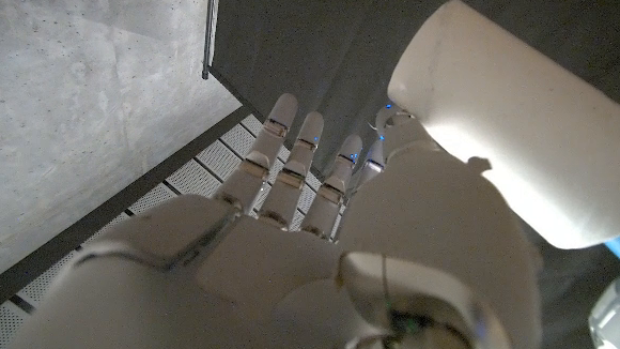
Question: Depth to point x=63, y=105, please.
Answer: Roughly 0.673m.

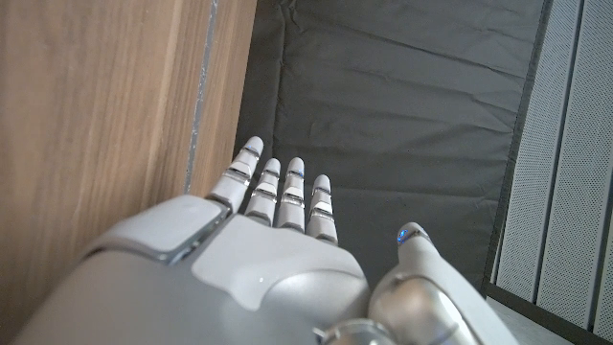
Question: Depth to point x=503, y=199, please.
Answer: Roughly 0.702m.

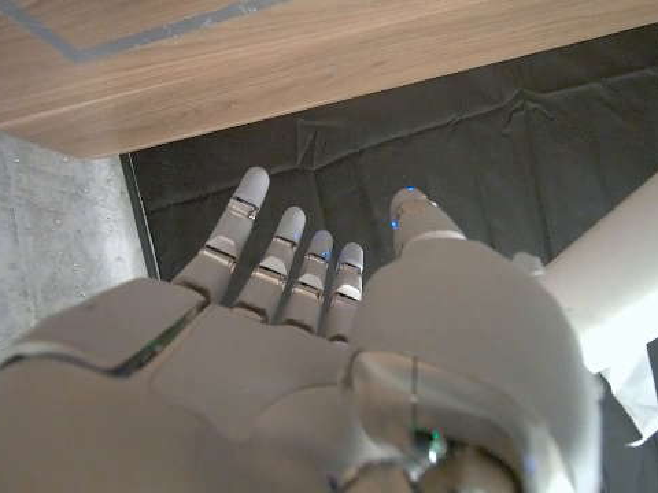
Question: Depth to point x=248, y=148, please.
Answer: Roughly 0.626m.

